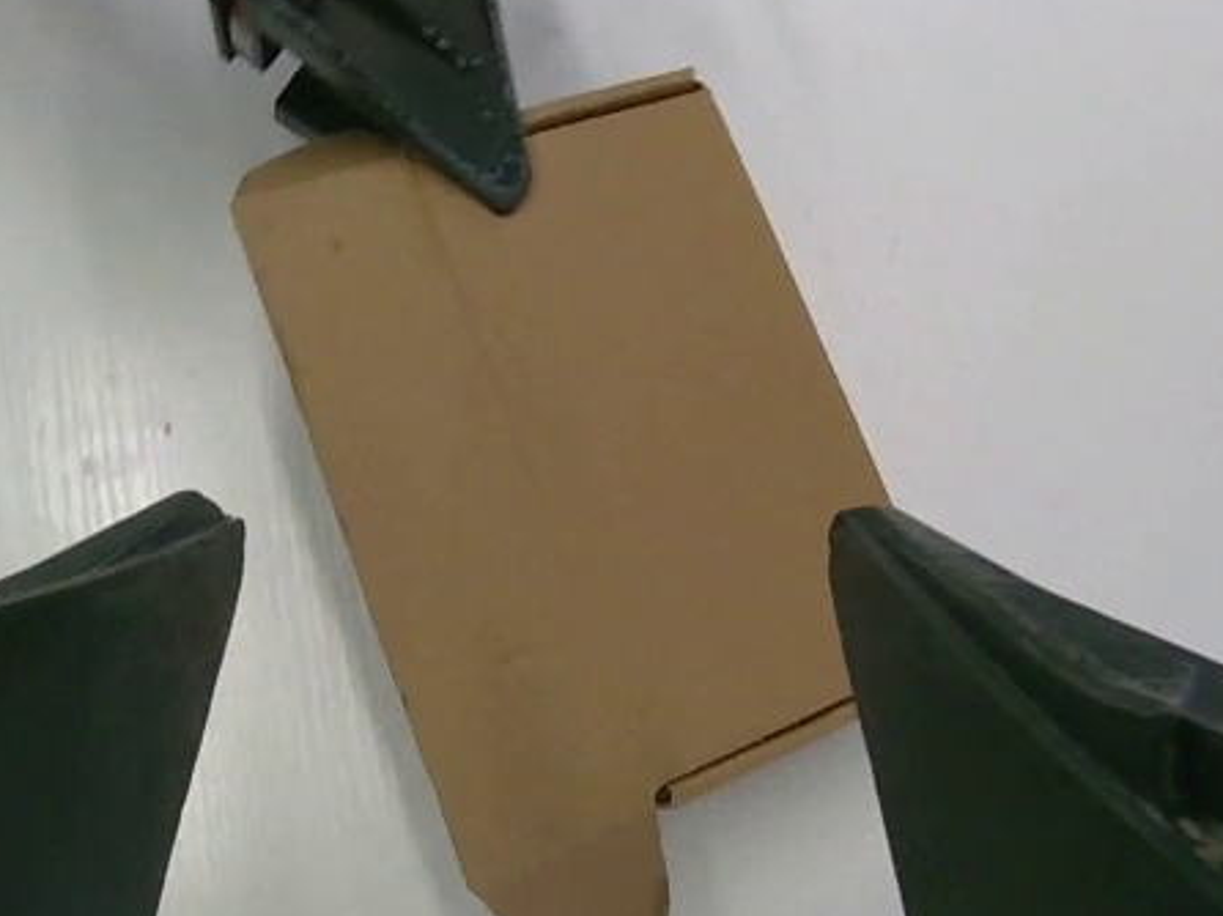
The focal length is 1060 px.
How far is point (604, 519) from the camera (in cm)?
27.9
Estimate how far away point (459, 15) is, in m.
0.266
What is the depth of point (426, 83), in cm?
26.7
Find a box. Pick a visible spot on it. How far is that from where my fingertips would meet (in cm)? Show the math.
Where the fingertips would meet: pixel (543, 548), depth ~ 14.9 cm
Box: pixel (593, 453), depth ~ 28.3 cm
Forward = object depth - fingertip depth = 28.3 - 14.9 = 13.4 cm
Right of the fingertips ~ 1.1 cm
Down from the fingertips ~ -0.8 cm
Straight-line distance = sqrt(forward**2 + right**2 + down**2) = sqrt(13.4**2 + 1.1**2 + (-0.8)**2) = 13.5 cm
